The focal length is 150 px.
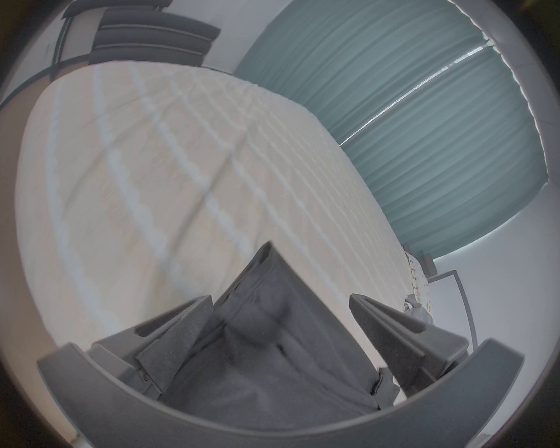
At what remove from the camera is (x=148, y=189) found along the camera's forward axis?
0.12 metres

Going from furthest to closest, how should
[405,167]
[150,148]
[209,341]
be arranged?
[405,167] → [150,148] → [209,341]

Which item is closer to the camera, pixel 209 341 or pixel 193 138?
pixel 209 341

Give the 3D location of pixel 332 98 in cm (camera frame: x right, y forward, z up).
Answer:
(53.0, 116.7, 123.8)

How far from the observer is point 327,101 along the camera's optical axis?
120.6cm

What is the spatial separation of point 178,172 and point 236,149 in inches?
4.49

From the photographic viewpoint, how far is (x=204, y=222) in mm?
152

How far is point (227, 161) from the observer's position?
204 millimetres

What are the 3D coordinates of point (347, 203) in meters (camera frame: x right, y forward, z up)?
(0.234, 0.485, 0.071)

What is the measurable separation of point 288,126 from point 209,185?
430mm

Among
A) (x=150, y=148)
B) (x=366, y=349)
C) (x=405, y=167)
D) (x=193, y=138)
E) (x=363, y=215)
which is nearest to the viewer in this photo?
(x=150, y=148)

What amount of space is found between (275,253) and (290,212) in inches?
3.43

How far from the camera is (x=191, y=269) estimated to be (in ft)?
0.41

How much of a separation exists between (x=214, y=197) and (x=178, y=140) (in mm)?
99

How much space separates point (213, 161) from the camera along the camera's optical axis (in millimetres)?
187

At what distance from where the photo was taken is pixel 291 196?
0.28 m

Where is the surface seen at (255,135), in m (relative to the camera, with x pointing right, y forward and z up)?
(-0.049, 0.296, 0.192)

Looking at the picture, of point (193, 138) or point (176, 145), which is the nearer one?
point (176, 145)

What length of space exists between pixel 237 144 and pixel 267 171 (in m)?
0.07

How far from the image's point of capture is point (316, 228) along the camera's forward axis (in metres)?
0.29

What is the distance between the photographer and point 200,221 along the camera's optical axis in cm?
14.9

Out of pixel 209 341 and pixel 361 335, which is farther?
pixel 361 335

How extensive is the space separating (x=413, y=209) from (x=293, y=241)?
1719 mm
